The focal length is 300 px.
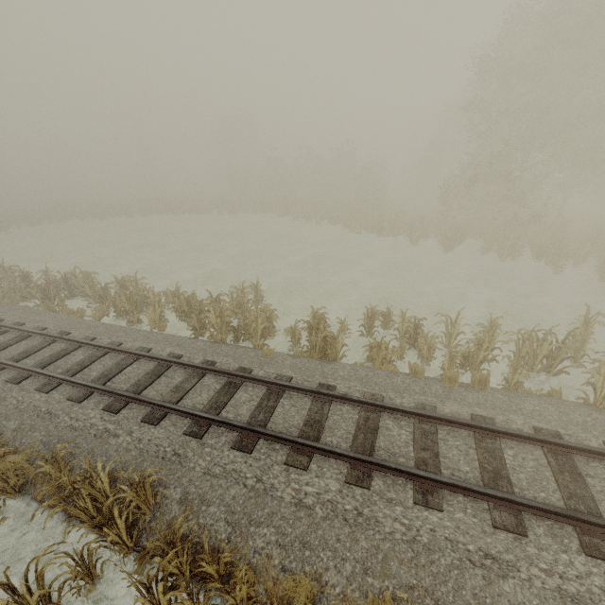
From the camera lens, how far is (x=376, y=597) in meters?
4.38

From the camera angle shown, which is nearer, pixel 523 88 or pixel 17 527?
pixel 17 527

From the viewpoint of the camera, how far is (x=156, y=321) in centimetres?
1248

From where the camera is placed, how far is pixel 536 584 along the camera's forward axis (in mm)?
4387

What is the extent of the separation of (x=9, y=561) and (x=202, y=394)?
4.38m

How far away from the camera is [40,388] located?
27.0 feet

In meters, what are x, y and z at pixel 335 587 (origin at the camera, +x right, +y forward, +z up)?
(0.49, 4.54, -4.27)

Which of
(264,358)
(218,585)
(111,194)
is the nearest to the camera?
(218,585)

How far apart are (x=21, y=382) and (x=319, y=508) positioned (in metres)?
8.98

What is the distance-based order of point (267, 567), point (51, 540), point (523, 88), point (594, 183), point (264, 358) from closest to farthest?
point (267, 567), point (51, 540), point (264, 358), point (523, 88), point (594, 183)

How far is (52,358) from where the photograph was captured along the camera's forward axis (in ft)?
31.1

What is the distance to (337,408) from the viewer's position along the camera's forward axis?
7328 mm

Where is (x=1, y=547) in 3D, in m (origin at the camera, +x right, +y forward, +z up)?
(-5.82, 5.85, -4.75)

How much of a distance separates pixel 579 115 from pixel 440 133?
63.8 feet

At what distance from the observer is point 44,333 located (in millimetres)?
10578

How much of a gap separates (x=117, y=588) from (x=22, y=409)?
5252 mm

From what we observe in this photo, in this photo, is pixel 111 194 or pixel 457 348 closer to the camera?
pixel 457 348

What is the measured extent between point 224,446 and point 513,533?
5.34 metres

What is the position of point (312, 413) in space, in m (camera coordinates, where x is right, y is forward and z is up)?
(0.23, 7.15, -2.63)

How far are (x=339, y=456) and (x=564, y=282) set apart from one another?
16746 millimetres

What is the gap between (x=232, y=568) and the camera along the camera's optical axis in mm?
4875
